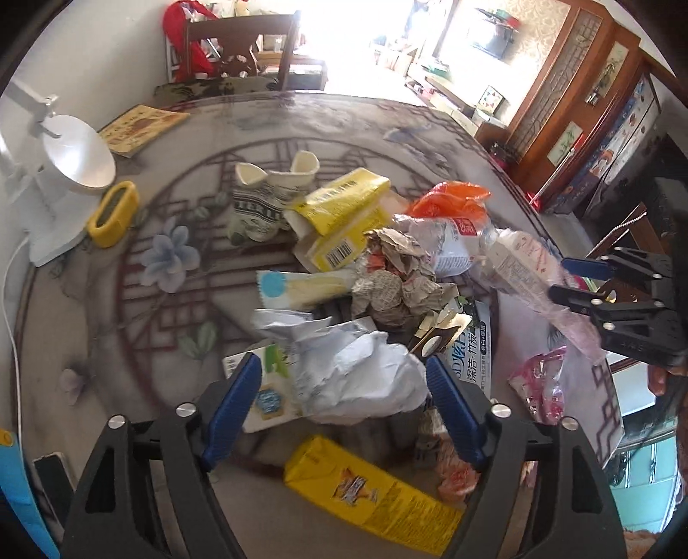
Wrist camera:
**At which pixel can you see a yellow box, and how far away, in meters?**
[344, 211], 0.22 meters

**i need the depth for the orange bag seen at [447, 199]
Use meters.**
0.24

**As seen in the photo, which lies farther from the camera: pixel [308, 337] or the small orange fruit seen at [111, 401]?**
No small orange fruit visible

**table visible? Write 1 for yes and 0 for no.**
1

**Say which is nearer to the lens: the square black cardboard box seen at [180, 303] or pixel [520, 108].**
Not in this picture

**distance camera the crumpled white paper seen at [356, 374]
Use meters.**
0.12

**Find which of pixel [325, 63] and pixel [413, 252] lies farther from the camera.**
pixel [325, 63]

